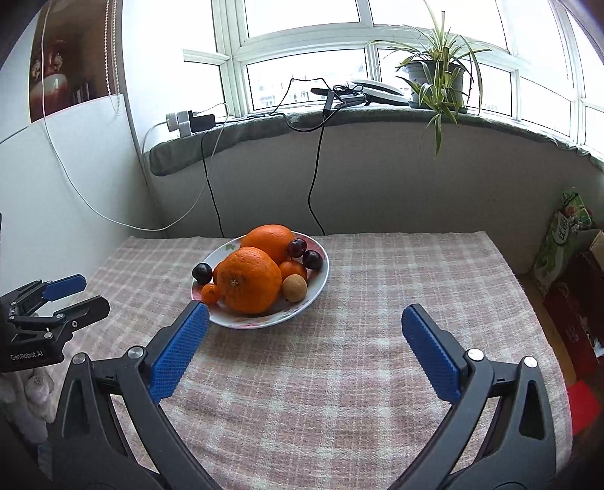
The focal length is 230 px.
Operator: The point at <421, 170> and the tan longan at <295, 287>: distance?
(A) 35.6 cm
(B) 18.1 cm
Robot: A
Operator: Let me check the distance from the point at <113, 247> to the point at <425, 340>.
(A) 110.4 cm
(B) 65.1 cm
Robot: B
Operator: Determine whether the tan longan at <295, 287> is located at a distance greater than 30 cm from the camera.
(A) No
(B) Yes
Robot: A
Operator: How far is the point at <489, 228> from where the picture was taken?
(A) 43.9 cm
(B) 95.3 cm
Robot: A
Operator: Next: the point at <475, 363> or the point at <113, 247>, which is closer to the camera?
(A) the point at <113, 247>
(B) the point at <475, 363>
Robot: B
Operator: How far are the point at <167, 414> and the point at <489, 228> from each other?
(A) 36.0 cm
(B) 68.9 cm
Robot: B
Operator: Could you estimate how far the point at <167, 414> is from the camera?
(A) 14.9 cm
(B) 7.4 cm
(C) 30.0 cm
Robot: A
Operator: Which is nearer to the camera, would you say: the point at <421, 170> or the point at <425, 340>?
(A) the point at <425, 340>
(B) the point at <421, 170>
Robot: A
